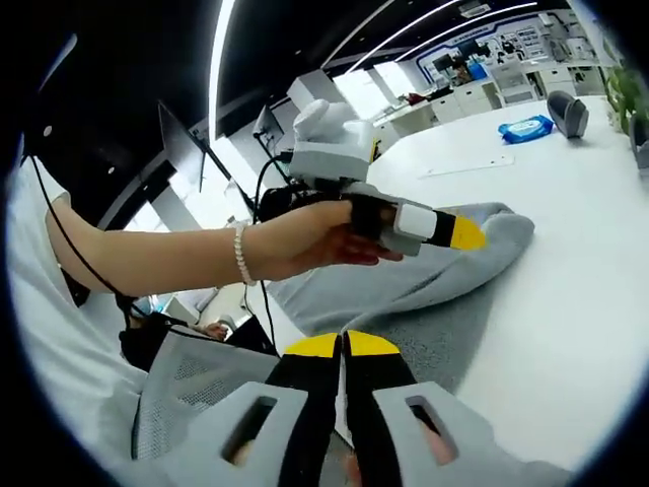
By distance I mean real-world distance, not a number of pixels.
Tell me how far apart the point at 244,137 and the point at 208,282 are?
5.089 meters

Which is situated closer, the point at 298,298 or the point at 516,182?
the point at 516,182

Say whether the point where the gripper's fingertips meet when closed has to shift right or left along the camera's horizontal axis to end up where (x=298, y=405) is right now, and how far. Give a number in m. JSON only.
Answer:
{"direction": "left", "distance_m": 0.023}

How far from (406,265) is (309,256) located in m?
0.203

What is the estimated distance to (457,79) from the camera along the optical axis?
2.356 metres

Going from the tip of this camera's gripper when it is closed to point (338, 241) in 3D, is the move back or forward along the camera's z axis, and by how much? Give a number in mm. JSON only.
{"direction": "forward", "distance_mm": 79}

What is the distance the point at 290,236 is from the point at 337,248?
59 millimetres

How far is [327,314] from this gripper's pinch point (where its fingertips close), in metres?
0.243

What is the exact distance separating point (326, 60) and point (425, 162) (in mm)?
4653

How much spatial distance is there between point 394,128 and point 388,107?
2514mm

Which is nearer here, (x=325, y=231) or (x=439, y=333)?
(x=325, y=231)

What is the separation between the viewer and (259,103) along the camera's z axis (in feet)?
12.915

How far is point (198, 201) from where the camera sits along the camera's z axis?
13.086 feet

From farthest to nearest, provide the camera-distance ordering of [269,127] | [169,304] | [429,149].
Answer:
[169,304]
[269,127]
[429,149]

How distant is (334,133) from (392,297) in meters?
0.238

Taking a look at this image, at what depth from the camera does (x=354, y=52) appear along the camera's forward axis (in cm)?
384.2

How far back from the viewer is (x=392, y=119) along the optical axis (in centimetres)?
292.0

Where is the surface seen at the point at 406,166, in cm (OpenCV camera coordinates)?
(25.5, -25.5, 72.7)

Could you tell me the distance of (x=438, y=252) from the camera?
31.1 cm

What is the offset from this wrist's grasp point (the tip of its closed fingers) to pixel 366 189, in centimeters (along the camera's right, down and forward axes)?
(1.2, -9.1, 3.1)

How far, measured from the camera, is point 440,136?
2.571 feet

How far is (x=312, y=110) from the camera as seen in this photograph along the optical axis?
5.99 inches

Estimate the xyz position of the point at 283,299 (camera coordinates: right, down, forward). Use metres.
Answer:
(-0.128, 0.153, 0.494)

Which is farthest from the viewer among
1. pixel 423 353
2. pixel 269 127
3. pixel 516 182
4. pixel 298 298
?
pixel 269 127

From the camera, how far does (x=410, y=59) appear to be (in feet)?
15.133

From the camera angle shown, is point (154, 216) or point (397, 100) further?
point (397, 100)

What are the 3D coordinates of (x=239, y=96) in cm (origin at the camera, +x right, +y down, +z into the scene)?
(-187.2, -271.3, 320.6)
